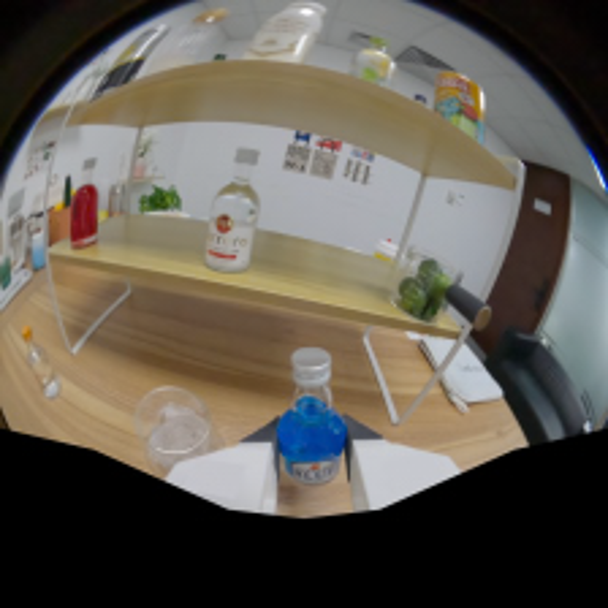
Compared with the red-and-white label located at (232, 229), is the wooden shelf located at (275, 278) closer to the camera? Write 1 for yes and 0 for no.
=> 0
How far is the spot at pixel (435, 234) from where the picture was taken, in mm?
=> 1987 millimetres
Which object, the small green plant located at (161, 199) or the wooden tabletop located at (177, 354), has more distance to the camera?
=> the small green plant
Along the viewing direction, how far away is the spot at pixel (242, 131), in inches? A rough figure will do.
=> 59 inches
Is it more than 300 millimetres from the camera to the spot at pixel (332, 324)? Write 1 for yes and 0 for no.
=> 1
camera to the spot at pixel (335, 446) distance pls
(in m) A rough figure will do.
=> 0.10 metres
